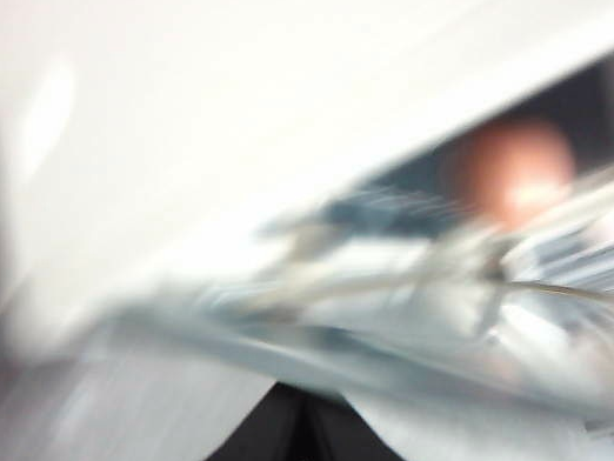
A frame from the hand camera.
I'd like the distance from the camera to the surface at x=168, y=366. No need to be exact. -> approx. 229mm
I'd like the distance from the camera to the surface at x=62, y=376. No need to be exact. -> approx. 188mm
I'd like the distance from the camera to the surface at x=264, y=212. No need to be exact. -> approx. 171mm
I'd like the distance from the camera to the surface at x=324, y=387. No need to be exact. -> approx. 105mm
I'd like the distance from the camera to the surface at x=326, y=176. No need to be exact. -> approx. 167mm
